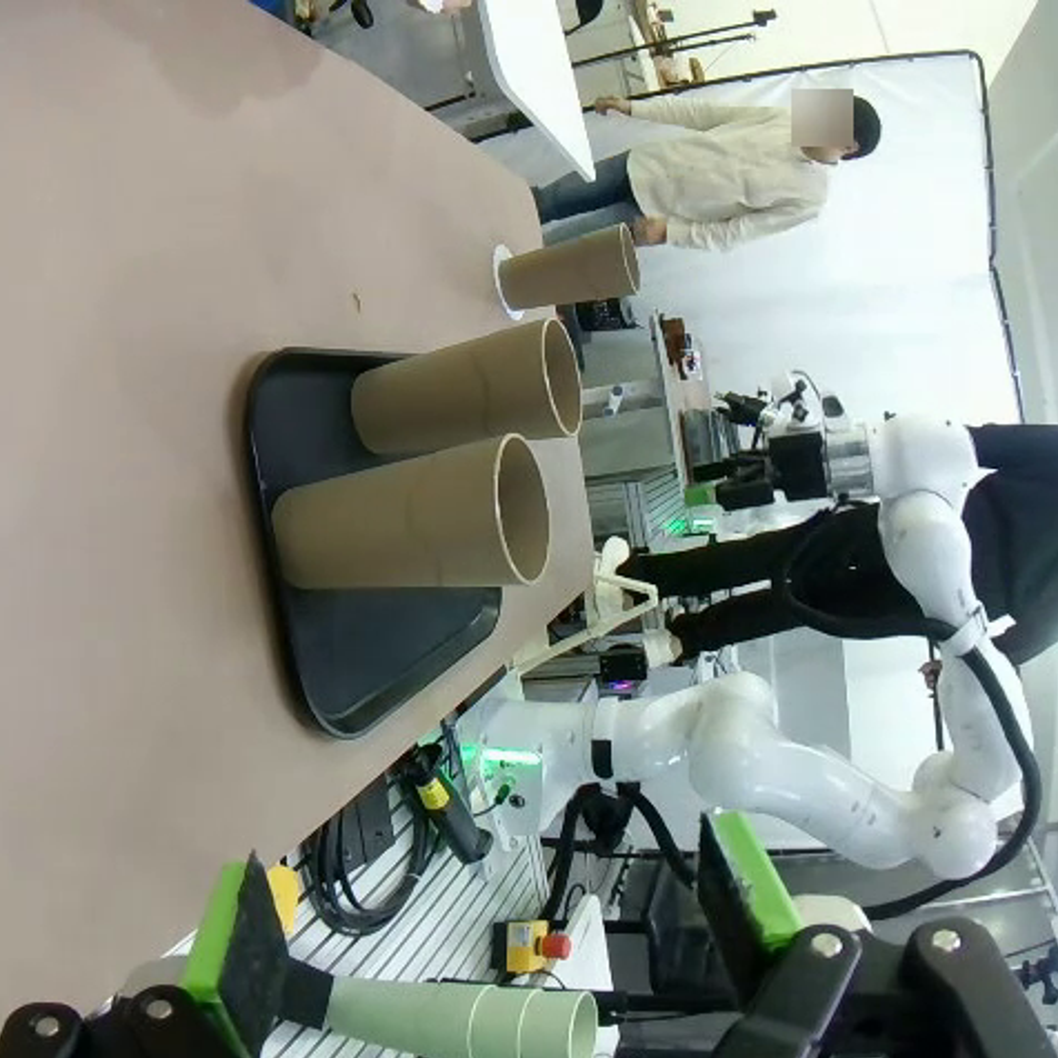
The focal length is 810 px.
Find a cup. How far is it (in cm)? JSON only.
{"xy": [514, 378], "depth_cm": 51.3}
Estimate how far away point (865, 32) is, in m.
3.338
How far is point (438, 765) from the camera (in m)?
0.875
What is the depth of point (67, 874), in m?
0.301
